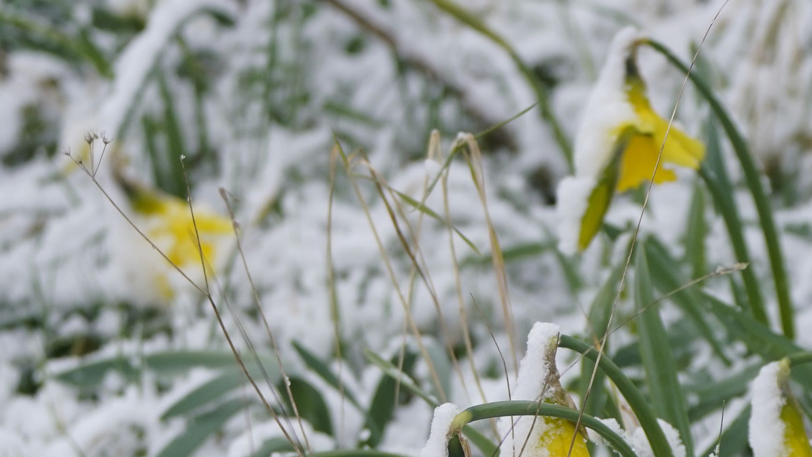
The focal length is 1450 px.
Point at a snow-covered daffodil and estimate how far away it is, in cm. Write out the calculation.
Location: (618, 147)
Endpoints: (574, 251), (638, 34)
Apparent size = √((638 - 574)² + (251 - 34)²) = 226 px
Physical size ≈ 7.6 cm
Distance from the camera = focal length × physical size / apparent size = 1450 × 7.6 / 226 = 48.8 cm
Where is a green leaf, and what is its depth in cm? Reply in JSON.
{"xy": [660, 359], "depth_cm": 51.5}
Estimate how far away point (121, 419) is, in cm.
66.4
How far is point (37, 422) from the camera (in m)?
0.700
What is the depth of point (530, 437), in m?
0.405
